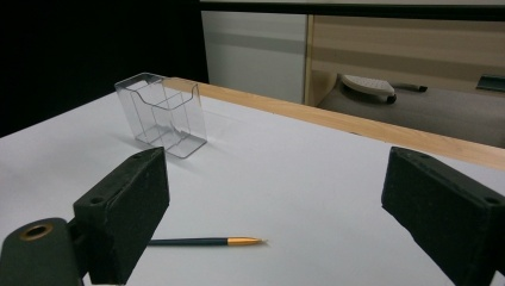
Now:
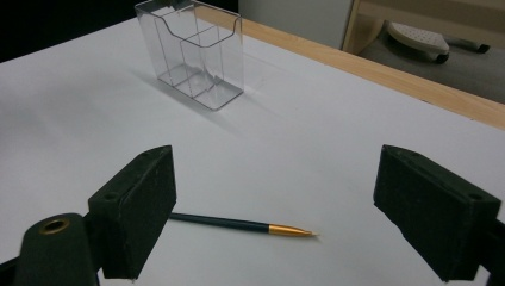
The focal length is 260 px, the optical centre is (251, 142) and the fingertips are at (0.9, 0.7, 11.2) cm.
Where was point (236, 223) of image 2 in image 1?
[200, 241]
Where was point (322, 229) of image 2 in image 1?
[270, 236]
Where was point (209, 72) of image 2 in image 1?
[176, 128]
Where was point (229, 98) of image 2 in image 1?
[195, 147]
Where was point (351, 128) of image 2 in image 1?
[295, 159]
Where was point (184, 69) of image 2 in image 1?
[156, 129]
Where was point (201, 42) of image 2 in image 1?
[169, 106]
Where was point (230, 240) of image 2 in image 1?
[195, 255]
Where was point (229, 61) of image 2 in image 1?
[193, 118]
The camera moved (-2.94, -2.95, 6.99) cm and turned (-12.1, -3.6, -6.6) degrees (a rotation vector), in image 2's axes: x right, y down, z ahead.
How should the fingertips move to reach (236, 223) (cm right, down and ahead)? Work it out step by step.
Match in image 1: (200, 241)
Lens distortion: small
Without the rotation = (200, 241) rotated by (12.1, 3.6, 6.6) degrees = (212, 176)
Shift in y = 176 - 223 = -47 px
Pixels from centre = 176 - 142 = 34 px
Depth = (focal length * move down - pixels from centre * move ahead) / shift = (260 * (-2.95) - 34 * 6.99) / (-47) = (-767 - 237.66) / (-47) = -1004.66 / (-47) = 21.4 cm
Right of the camera = (x - centre x) * depth / focal length = (236 - 251) * 21.4 / 260 = -1.2 cm
Down from the camera = (y - centre y) * depth / focal length = (223 - 142) * 21.4 / 260 = 6.7 cm
From the fingertips = (right, down, depth) - fingertips = (-1.2, 6.7, 21.4) - (0.9, 0.7, 11.2) = (-2.1, 6.0, 10.2) cm
Would closing now pinch that exact spot? no
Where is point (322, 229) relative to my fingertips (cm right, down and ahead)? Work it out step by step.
Match in image 1: (270, 236)
Lens distortion: small
Without the rotation = (270, 236) rotated by (12.1, 3.6, 6.6) degrees = (278, 180)
Shift in y = 180 - 229 = -49 px
Pixels from centre = 180 - 142 = 38 px
Depth = (focal length * move down - pixels from centre * move ahead) / shift = (260 * (-2.95) - 38 * 6.99) / (-49) = (-767 - 265.62) / (-49) = -1032.62 / (-49) = 21.1 cm
Right of the camera = (x - centre x) * depth / focal length = (322 - 251) * 21.1 / 260 = 5.8 cm
Down from the camera = (y - centre y) * depth / focal length = (229 - 142) * 21.1 / 260 = 7.1 cm
From the fingertips = (right, down, depth) - fingertips = (5.8, 7.1, 21.1) - (0.9, 0.7, 11.2) = (4.9, 6.4, 9.9) cm
Would closing now pinch that exact spot? no
